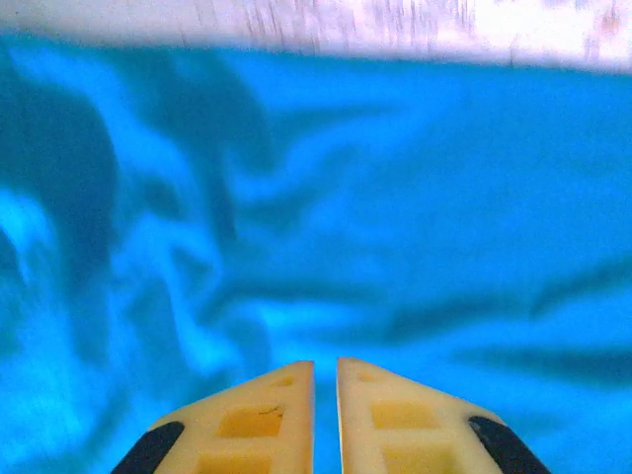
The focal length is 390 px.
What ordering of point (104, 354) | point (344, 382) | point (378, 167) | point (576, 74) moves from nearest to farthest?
point (344, 382), point (104, 354), point (378, 167), point (576, 74)

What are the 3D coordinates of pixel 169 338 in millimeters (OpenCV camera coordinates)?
(-54, 36, 137)

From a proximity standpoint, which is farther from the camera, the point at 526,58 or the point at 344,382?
the point at 526,58

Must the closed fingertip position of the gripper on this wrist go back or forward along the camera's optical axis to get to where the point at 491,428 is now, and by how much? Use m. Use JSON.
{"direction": "back", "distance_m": 0.033}

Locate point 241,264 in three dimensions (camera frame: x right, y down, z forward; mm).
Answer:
(-29, 10, 143)

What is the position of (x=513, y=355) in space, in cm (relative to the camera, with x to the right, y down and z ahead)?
(8.3, 5.1, 16.4)

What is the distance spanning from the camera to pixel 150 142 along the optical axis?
0.138m

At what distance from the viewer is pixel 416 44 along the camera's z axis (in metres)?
0.161

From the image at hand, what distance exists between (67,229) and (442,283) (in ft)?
0.467

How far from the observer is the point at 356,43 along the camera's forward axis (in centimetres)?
15.5

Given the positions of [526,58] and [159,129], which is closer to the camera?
[159,129]

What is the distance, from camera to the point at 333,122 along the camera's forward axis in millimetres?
152

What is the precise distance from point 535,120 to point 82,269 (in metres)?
0.194

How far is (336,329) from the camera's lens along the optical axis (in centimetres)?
14.9

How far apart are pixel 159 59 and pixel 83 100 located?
30 millimetres

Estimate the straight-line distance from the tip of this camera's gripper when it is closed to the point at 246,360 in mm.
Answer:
57

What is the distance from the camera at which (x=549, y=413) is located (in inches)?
6.57

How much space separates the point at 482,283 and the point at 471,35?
4.25 inches

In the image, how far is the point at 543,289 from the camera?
6.62 inches

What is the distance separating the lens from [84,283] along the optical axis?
132 mm

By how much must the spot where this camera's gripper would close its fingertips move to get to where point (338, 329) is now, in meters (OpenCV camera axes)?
(0.005, 0.001, 0.055)

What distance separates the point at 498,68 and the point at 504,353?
12.4cm

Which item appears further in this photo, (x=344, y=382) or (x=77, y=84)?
(x=77, y=84)

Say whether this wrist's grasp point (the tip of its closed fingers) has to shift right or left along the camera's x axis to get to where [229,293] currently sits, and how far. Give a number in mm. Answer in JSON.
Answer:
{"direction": "left", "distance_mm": 35}

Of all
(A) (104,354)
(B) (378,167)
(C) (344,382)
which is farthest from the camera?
(B) (378,167)

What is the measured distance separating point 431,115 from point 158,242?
0.392ft

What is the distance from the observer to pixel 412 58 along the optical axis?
160 mm
